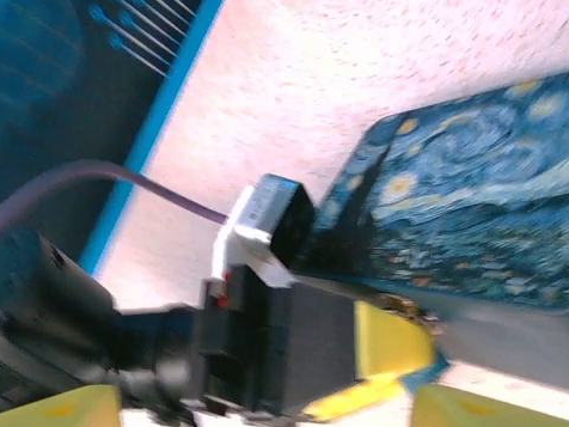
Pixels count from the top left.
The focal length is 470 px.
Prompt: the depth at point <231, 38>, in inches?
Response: Approx. 25.4 inches.

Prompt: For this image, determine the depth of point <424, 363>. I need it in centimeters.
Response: Approx. 20.9 centimeters.

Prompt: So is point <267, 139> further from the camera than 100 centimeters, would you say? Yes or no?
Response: No.

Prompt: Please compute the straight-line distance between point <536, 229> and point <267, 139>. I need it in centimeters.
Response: Approx. 35.6 centimeters.

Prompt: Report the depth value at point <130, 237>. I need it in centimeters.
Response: Approx. 62.2 centimeters.

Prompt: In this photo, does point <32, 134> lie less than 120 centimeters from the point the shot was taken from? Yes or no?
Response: Yes.

